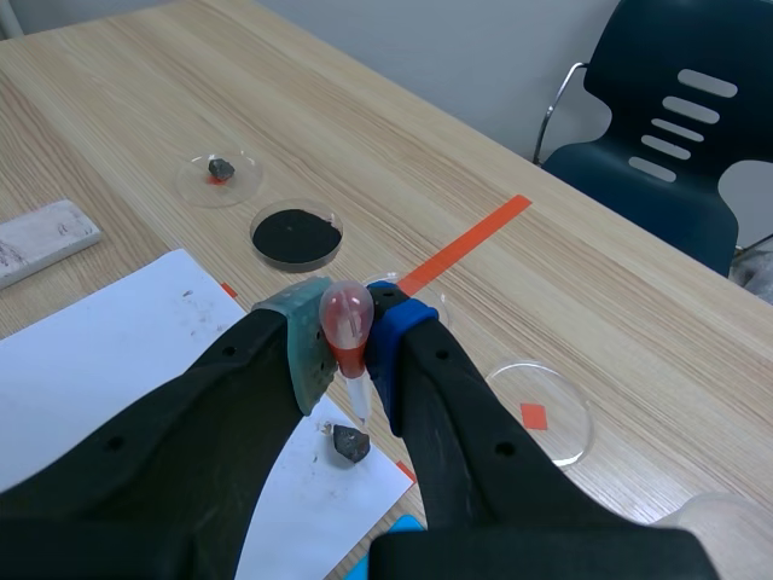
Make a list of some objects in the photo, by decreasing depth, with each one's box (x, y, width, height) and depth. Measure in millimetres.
1. dark blue chair: [535, 0, 238, 276]; 918 mm
2. clear petri dish: [175, 151, 88, 57]; 499 mm
3. dark grey rock: [208, 158, 28, 22]; 496 mm
4. orange tape strip: [397, 196, 134, 100]; 486 mm
5. petri dish with black powder: [250, 199, 93, 74]; 460 mm
6. clear petri dish: [364, 272, 88, 57]; 438 mm
7. white rectangular block: [0, 201, 101, 89]; 413 mm
8. clear petri dish: [487, 360, 107, 109]; 376 mm
9. orange tape strip: [521, 404, 26, 26]; 373 mm
10. white paper sheet: [0, 250, 411, 330]; 355 mm
11. dark grey rock: [332, 425, 39, 38]; 328 mm
12. clear petri dish: [655, 493, 118, 87]; 253 mm
13. blue plastic object: [252, 277, 85, 139]; 108 mm
14. blue plastic object: [365, 282, 73, 154]; 100 mm

